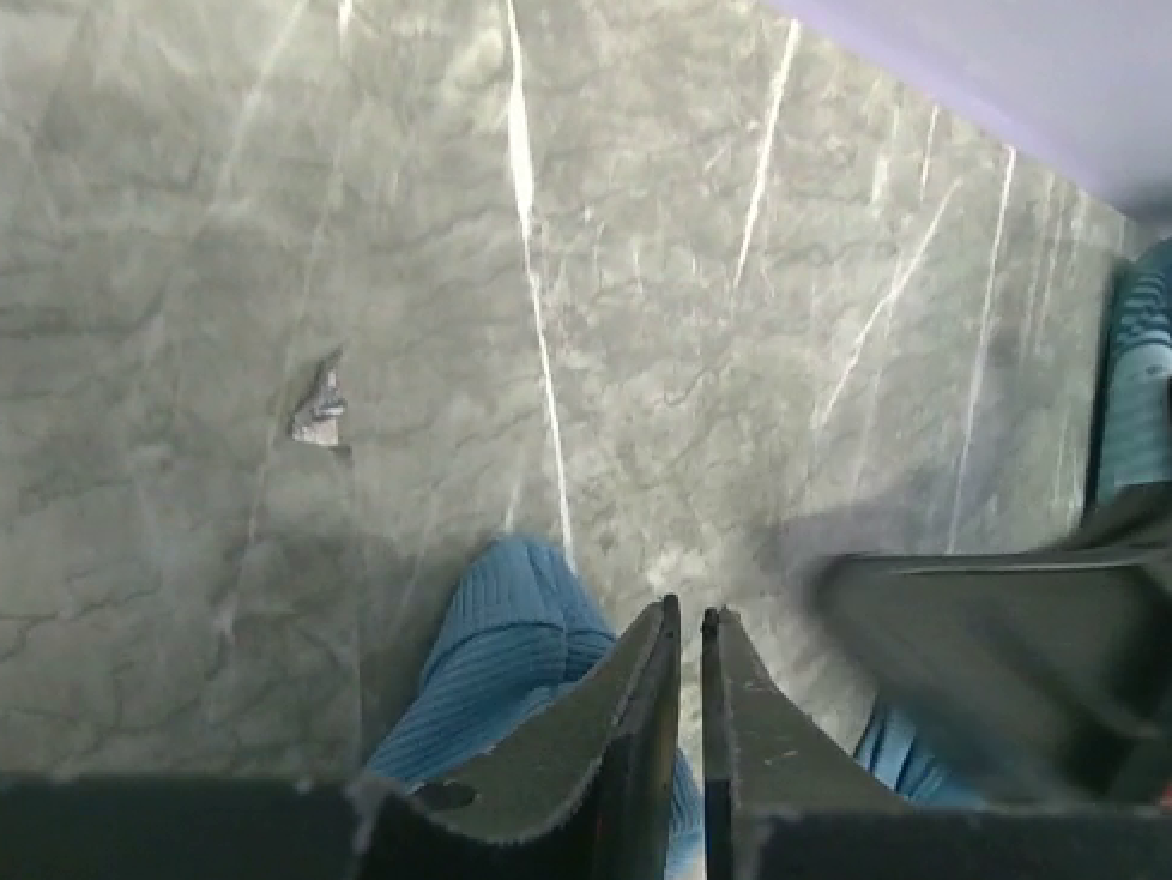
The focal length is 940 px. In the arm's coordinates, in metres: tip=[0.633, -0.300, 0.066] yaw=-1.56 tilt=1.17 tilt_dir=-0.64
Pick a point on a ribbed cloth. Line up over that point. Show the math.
Ribbed cloth: at (521, 634)
Going straight down, the gripper lands at: (565, 608)
Error right in the picture ≈ -0.015 m
Error up in the picture ≈ -0.002 m
Picture right, in the arm's axes = (cos(yaw), sin(yaw)) = (cos(-1.56), sin(-1.56)) = (0.011, -1.000)
Picture up, in the arm's axes = (-sin(yaw), cos(yaw)) = (1.000, 0.011)
Move = error right × picture right + error up × picture up = -0.015 × (0.011, -1.000) + (-0.002) × (1.000, 0.011) = (-0.002, 0.015) m
Target = tip + move = (0.633, -0.300) + (-0.002, 0.015) = (0.631, -0.285) m
Length of the move = √((-0.002)² + 0.015²) = 0.015 m
Lined up before moving (within 0.02 m)? 0.015 < 0.02, so yes
